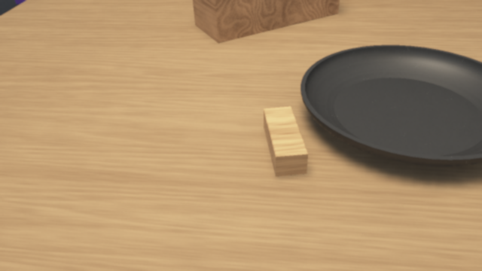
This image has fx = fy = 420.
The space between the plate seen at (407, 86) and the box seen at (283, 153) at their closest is 14 mm.
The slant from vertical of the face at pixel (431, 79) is 70 deg.
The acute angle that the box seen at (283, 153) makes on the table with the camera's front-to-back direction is 4 deg.
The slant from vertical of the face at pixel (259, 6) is 0 deg.
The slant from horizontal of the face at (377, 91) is 0 deg.
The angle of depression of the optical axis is 36 deg.
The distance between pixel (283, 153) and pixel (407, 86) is 220 mm.
